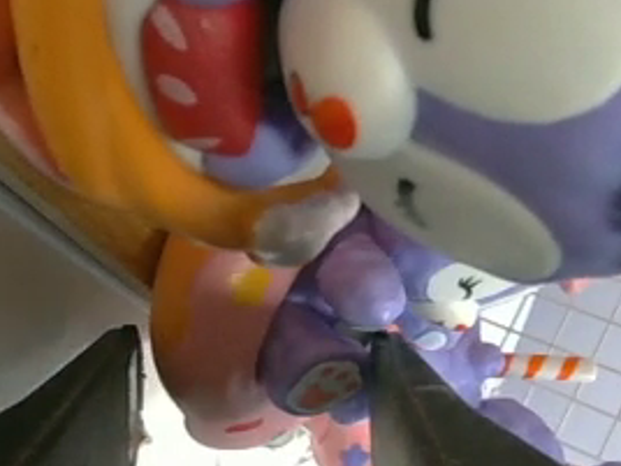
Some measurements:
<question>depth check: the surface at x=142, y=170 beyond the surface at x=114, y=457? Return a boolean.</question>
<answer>false</answer>
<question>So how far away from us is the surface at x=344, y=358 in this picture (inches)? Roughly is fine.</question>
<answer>5</answer>
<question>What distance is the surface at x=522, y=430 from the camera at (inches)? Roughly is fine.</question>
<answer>8</answer>
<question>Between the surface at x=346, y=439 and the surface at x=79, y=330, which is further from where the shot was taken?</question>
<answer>surface at x=346, y=439</answer>
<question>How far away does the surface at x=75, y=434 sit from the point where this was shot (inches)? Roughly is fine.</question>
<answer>4</answer>
